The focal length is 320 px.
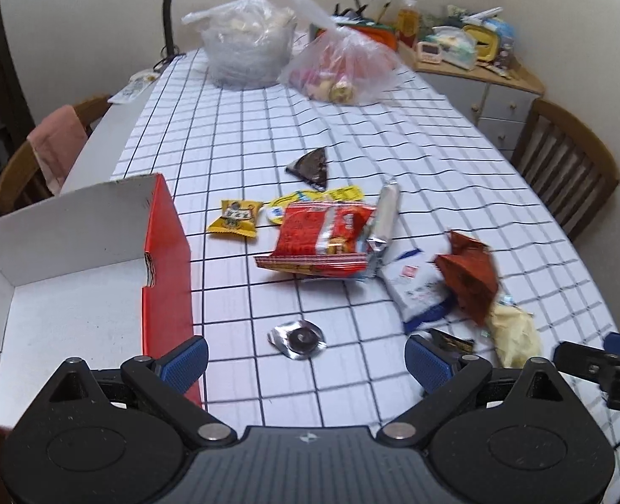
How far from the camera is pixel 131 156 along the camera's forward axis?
1.483 feet

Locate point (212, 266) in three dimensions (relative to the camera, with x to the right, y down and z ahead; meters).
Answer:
(-0.102, 0.015, 0.322)

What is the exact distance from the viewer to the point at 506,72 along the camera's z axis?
837mm

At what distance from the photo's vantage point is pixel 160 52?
0.76 m

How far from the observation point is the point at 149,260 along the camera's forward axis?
19.9 centimetres

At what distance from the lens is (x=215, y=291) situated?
0.30m

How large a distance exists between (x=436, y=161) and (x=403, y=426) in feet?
1.55

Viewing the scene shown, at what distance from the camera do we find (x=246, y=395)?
0.791 ft

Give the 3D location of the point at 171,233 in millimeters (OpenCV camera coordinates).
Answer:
(-123, -17, 260)

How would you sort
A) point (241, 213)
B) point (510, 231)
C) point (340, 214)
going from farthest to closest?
point (510, 231) → point (241, 213) → point (340, 214)

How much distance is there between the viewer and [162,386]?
76 mm

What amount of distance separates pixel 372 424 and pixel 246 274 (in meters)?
0.19

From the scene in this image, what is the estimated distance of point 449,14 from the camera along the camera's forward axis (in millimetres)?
819

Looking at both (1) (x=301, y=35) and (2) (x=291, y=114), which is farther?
(1) (x=301, y=35)

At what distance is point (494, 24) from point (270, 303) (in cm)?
125.1

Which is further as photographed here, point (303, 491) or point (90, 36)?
point (90, 36)

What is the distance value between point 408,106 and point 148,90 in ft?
2.03

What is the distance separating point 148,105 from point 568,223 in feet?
4.15

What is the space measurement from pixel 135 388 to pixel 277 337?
0.656 feet

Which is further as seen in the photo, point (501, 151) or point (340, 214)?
point (501, 151)

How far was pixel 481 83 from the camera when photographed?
776 millimetres

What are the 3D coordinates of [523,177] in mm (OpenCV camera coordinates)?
(826, -297, 995)

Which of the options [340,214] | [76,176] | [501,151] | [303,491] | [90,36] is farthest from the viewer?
[501,151]
